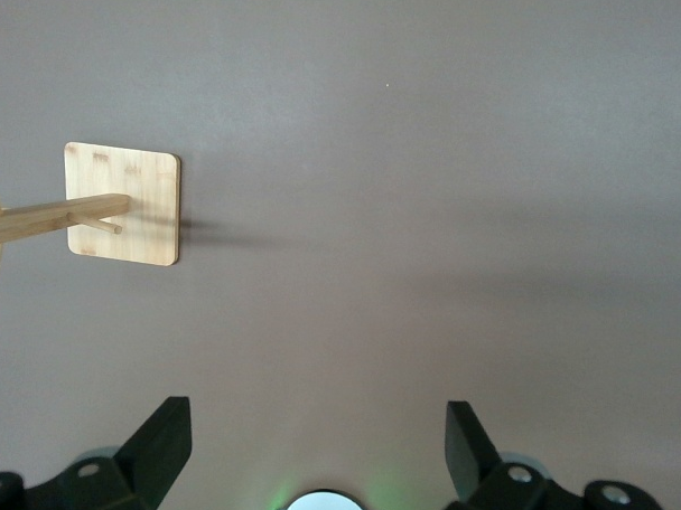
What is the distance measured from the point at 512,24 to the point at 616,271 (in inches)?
14.11

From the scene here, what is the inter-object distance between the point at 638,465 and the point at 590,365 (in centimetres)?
19.3

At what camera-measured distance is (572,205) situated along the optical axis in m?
0.579

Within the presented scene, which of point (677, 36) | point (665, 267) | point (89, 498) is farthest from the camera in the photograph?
point (665, 267)

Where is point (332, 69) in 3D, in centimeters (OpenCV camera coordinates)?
(-1.1, -24.0, 56.4)

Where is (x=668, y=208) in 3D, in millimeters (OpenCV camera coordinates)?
(439, -62, 571)

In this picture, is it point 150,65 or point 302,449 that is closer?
point 150,65

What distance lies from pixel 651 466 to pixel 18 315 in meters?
1.010

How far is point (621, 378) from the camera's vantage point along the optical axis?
2.059 feet

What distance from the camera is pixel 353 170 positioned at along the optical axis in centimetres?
59.0

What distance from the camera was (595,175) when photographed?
1.865 feet

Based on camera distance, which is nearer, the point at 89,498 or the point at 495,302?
the point at 89,498

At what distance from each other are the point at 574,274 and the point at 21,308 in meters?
0.826

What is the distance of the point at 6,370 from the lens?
2.298 ft

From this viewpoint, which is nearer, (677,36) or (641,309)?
(677,36)

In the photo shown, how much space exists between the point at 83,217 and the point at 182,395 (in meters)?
0.336

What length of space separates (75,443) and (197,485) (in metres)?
0.216

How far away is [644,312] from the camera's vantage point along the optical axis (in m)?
0.604

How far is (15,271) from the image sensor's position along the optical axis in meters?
0.659

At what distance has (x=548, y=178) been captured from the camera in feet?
1.883

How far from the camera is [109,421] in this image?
708mm

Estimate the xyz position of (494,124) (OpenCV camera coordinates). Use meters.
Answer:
(0.201, -0.170, 0.564)

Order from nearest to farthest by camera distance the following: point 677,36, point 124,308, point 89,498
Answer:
point 89,498, point 677,36, point 124,308
